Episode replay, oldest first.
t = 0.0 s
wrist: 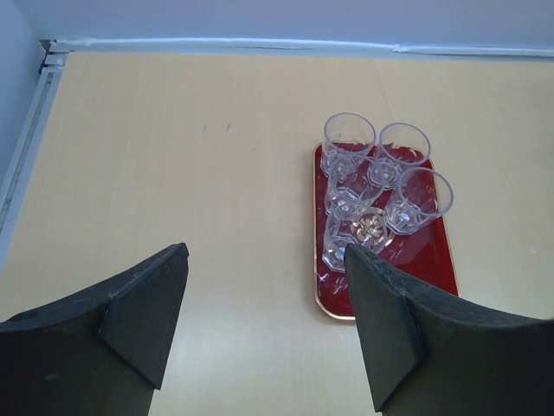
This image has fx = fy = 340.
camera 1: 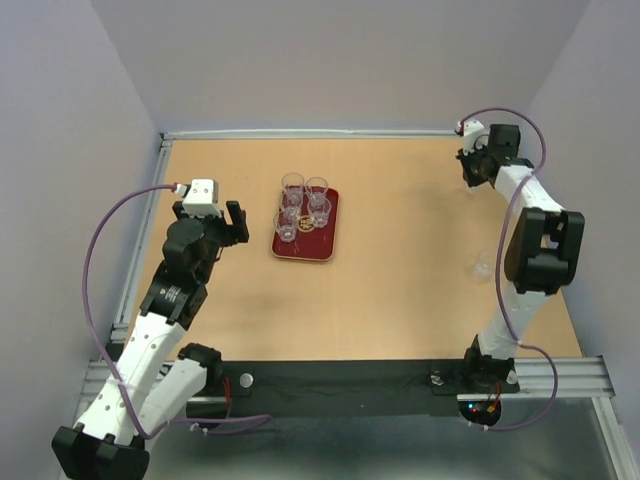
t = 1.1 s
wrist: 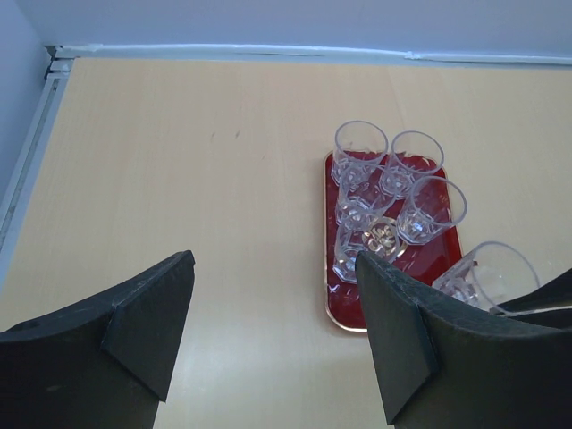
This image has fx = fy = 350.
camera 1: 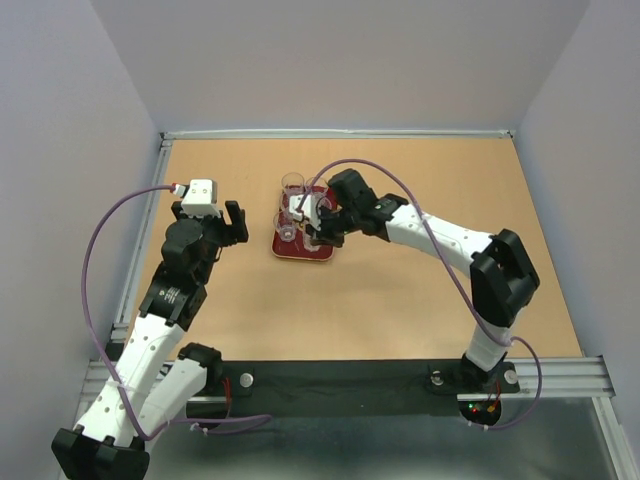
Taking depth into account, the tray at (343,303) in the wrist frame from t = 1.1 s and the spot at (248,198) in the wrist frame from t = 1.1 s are 17 centimetres apart.
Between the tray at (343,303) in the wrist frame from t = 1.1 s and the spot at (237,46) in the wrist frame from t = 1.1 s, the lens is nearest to the tray at (343,303) in the wrist frame from t = 1.1 s.
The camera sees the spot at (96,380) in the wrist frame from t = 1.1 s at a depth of 7 centimetres.
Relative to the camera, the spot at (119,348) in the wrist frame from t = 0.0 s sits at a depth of 9 centimetres.
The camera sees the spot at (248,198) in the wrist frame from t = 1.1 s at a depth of 44 centimetres.
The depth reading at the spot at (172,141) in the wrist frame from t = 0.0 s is 46 centimetres.
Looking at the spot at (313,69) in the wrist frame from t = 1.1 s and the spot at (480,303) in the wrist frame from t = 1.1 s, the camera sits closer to the spot at (480,303) in the wrist frame from t = 1.1 s.
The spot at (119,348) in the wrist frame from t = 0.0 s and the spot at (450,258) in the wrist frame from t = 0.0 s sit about 40 centimetres from each other.
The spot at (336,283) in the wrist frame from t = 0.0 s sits 38 centimetres from the camera.
